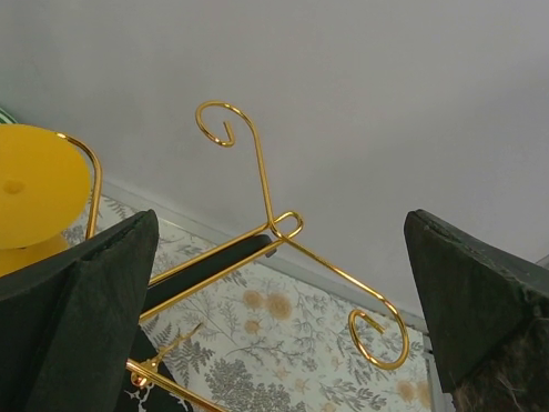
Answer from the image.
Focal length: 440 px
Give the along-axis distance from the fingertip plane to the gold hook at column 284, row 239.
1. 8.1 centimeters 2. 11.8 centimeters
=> 1
